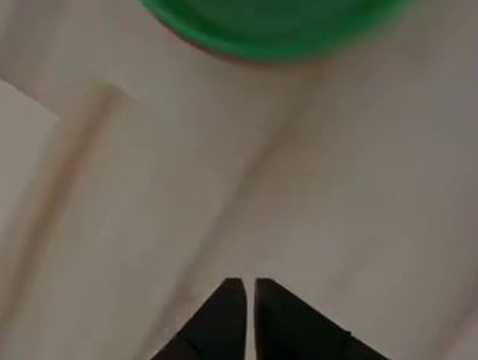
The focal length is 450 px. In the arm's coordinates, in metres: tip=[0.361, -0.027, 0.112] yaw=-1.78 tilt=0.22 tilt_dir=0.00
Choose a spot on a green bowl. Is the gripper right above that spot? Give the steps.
Green bowl: at (267, 16)
Going straight down, the gripper lands at: (244, 230)
Error right in the image: about 0.007 m
Error up in the image: about 0.088 m
Image right, in the arm's axes = (cos(yaw), sin(yaw)) = (cos(-1.78), sin(-1.78)) = (-0.208, -0.978)
Image up, in the arm's axes = (-sin(yaw), cos(yaw)) = (0.978, -0.208)
Move = error right * image right + error up * image up = 0.007 * (-0.208, -0.978) + 0.088 * (0.978, -0.208) = (0.085, -0.025) m
Goal = tip + move = (0.361, -0.027) + (0.085, -0.025) = (0.446, -0.052) m
Length of the move = sqrt(0.085^2 + (-0.025)^2) = 0.089 m
Lined up (within 0.02 m)? 0.089 >= 0.02, so no
